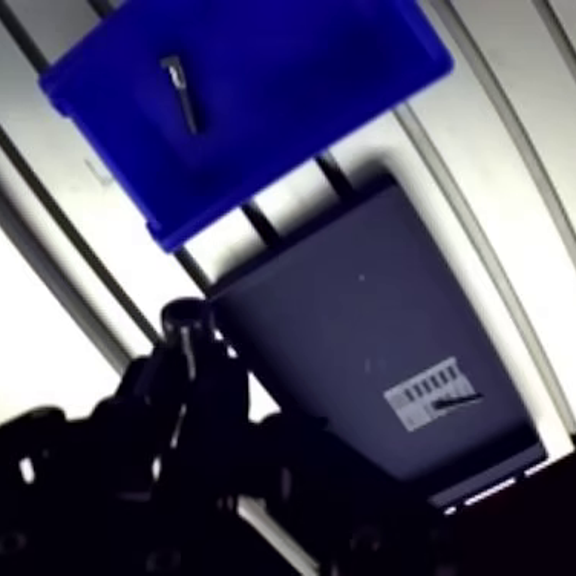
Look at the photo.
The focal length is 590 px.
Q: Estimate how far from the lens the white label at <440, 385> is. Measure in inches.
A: 14.1 inches
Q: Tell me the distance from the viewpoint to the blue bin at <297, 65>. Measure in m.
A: 0.289 metres
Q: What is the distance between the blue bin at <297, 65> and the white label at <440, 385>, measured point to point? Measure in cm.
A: 20.9 centimetres
